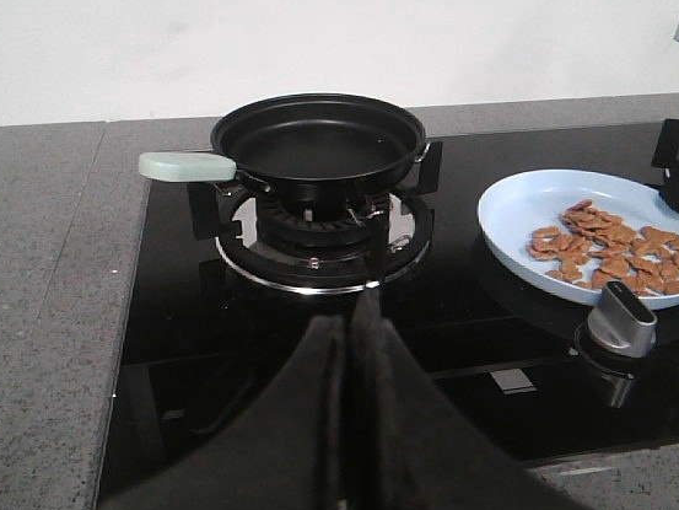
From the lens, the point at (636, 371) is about 37.8 cm away.
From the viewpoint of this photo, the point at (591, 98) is 77.9 cm away.
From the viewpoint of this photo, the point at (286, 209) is 46.4 cm away.
